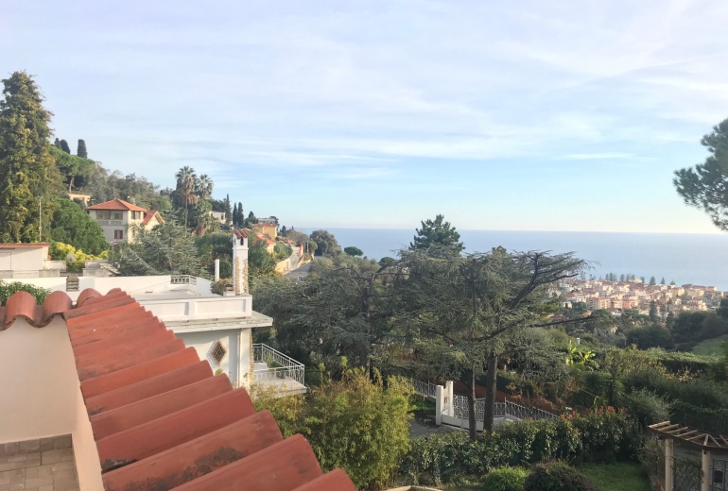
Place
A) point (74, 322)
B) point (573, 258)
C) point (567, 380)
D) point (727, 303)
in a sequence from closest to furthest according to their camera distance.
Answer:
point (74, 322) → point (573, 258) → point (567, 380) → point (727, 303)

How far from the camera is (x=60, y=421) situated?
4074 millimetres

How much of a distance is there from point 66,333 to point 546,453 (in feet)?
34.4

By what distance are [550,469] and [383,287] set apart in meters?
13.8

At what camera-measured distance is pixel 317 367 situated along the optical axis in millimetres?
21188

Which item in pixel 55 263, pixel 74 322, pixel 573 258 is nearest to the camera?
pixel 74 322

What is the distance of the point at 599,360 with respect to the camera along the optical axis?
1930 cm

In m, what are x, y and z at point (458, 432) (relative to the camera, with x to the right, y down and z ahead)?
(2.11, 4.21, 10.95)

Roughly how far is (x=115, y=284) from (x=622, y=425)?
15447 millimetres

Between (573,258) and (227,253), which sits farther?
(227,253)

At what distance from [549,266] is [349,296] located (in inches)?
337

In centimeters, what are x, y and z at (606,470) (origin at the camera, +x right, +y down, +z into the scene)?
(566, 526, 1139)

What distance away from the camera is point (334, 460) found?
28.3 feet

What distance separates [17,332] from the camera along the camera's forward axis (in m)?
3.90

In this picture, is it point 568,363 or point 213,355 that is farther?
point 568,363

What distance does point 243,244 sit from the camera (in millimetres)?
15250

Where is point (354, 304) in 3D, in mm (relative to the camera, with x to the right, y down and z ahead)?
(-403, 2400, 19828)

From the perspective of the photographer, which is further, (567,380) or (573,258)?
(567,380)

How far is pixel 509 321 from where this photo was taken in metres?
13.1

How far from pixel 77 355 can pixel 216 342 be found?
11709 millimetres

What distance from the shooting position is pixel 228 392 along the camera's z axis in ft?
6.01

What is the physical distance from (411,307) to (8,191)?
2601 cm

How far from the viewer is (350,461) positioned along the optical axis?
885cm
